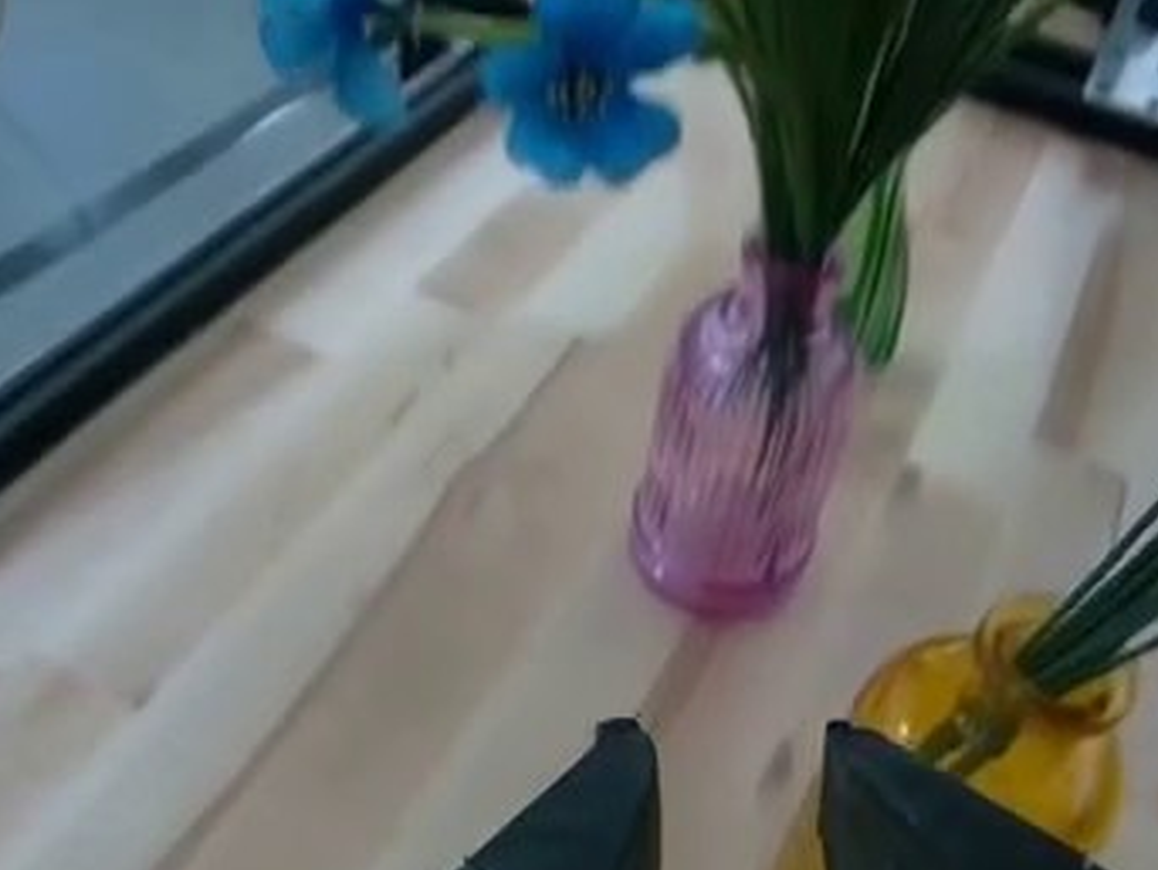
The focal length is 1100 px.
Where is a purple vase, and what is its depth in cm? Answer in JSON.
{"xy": [746, 435], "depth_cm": 32.4}
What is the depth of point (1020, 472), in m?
0.443
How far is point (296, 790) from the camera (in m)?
0.319
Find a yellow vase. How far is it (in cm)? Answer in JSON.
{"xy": [1047, 770], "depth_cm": 23.0}
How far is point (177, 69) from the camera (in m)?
2.141
